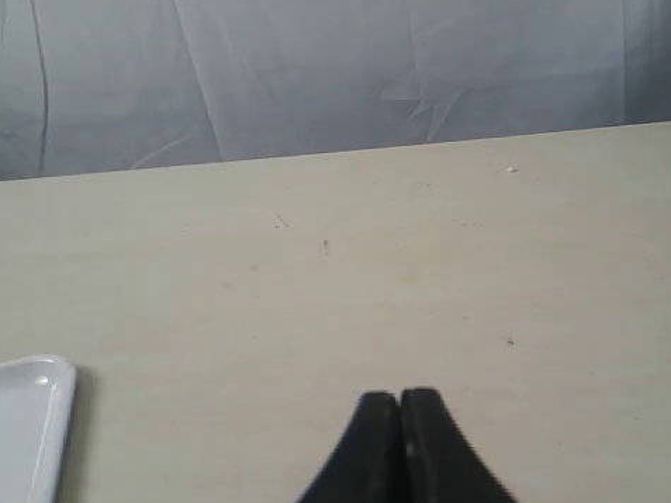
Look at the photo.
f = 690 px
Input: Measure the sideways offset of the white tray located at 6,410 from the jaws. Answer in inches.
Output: 8.9 in to the left.
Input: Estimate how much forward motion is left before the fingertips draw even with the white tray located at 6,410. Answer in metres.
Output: 0.256 m.
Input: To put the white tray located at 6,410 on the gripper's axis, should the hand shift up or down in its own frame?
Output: Down.
